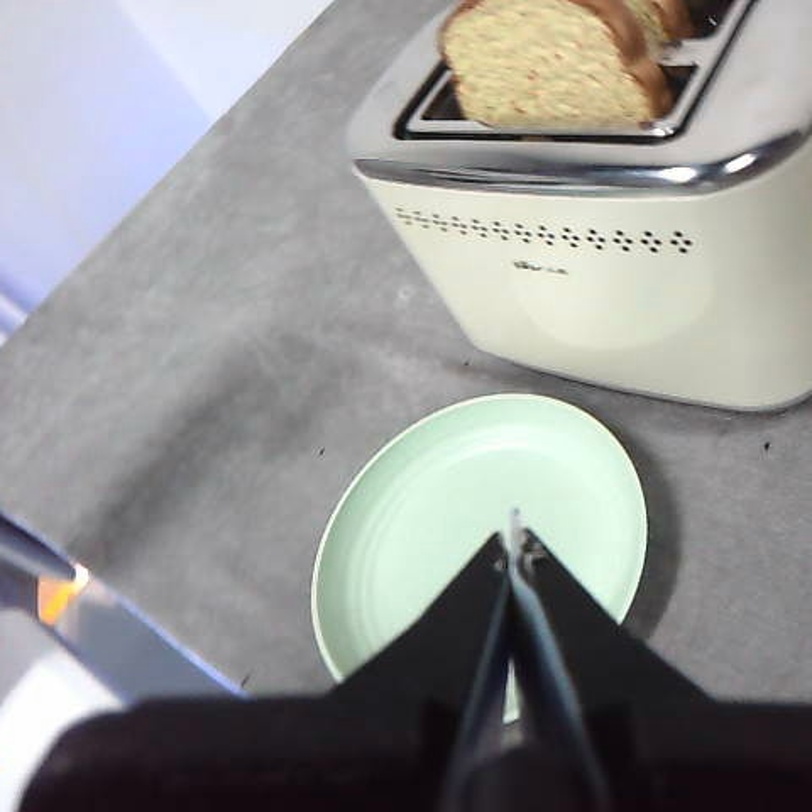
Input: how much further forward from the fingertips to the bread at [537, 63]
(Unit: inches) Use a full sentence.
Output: In the gripper's forward direction, the gap from the tips to the bread at [537, 63] measures 10.2in.
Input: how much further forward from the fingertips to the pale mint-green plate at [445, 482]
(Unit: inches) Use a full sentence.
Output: In the gripper's forward direction, the gap from the tips to the pale mint-green plate at [445, 482] measures 12.3in.
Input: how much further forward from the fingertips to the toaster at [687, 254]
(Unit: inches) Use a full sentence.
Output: In the gripper's forward direction, the gap from the tips to the toaster at [687, 254] measures 8.3in.
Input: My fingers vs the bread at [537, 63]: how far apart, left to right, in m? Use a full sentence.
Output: The horizontal offset in the image from the tool tip to the bread at [537, 63] is 0.011m to the right.
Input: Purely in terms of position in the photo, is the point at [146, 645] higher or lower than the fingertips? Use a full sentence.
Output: The point at [146, 645] is lower in the photo.
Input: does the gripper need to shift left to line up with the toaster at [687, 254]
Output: No.
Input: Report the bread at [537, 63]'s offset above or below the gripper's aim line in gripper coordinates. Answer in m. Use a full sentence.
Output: The up/down move of the end effector in its own frame that lines it up with the bread at [537, 63] is 0.091m up.
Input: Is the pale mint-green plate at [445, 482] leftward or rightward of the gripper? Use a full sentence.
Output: Compared with the jaws, the pale mint-green plate at [445, 482] is off to the left.
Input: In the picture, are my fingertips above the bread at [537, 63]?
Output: No.
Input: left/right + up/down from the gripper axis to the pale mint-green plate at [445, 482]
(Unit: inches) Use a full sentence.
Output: Aligning the claw with the pale mint-green plate at [445, 482] in gripper coordinates takes 1.7in to the left and 5.8in down.
